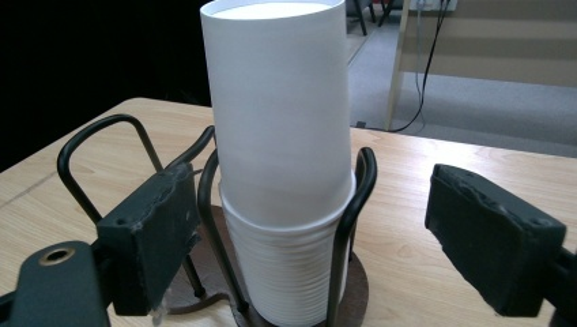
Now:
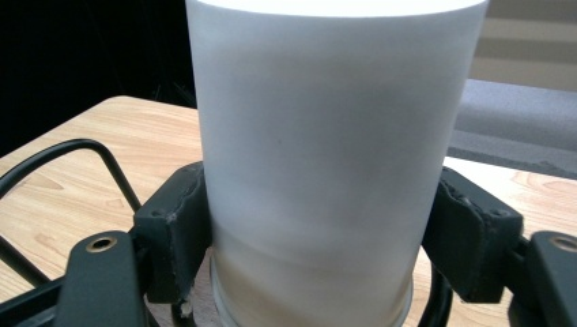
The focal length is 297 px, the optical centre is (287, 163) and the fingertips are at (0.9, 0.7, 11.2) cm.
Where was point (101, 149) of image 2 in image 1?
[135, 122]
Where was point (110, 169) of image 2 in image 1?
[143, 141]
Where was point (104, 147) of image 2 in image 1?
[137, 121]
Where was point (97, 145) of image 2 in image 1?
[132, 118]
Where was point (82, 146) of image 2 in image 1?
[120, 119]
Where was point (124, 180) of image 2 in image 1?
[153, 152]
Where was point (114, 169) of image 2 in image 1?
[146, 141]
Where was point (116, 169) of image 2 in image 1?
[147, 141]
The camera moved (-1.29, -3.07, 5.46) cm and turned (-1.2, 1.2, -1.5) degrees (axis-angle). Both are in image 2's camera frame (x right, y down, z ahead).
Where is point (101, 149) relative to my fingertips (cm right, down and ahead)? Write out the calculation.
Same point in image 1: (135, 122)
Lens distortion: small
Without the rotation = (135, 122) rotated by (1.2, -1.2, 1.5) degrees = (128, 111)
Parallax in y = 111 - 149 = -38 px
Pixels from centre = 111 - 163 = -52 px
Depth = (focal length · move down - pixels from centre · move ahead) / parallax = (297 · (-3.07) - (-52) · 5.46) / (-38) = (-911.79 - (-283.92)) / (-38) = -627.87 / (-38) = 16.5 cm
Right of the camera = (x - centre x) · depth / focal length = (101 - 287) · 16.5 / 297 = -10.3 cm
Down from the camera = (y - centre y) · depth / focal length = (149 - 163) · 16.5 / 297 = -0.8 cm
From the fingertips = (right, down, depth) - fingertips = (-10.3, -0.8, 16.5) - (0.9, 0.7, 11.2) = (-11.2, -1.5, 5.3) cm
Between the fingers? no
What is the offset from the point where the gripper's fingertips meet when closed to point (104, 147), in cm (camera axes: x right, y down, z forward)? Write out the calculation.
Same point in image 1: (137, 121)
Lens distortion: small
Without the rotation = (137, 121) rotated by (1.2, -1.2, 1.5) degrees = (130, 110)
Parallax in y = 110 - 147 = -37 px
Pixels from centre = 110 - 163 = -53 px
Depth = (focal length · move down - pixels from centre · move ahead) / parallax = (297 · (-3.07) - (-53) · 5.46) / (-37) = (-911.79 - (-289.38)) / (-37) = -622.41 / (-37) = 16.8 cm
Right of the camera = (x - centre x) · depth / focal length = (104 - 287) · 16.8 / 297 = -10.4 cm
Down from the camera = (y - centre y) · depth / focal length = (147 - 163) · 16.8 / 297 = -0.9 cm
From the fingertips = (right, down, depth) - fingertips = (-10.4, -0.9, 16.8) - (0.9, 0.7, 11.2) = (-11.3, -1.6, 5.6) cm
Between the fingers? no
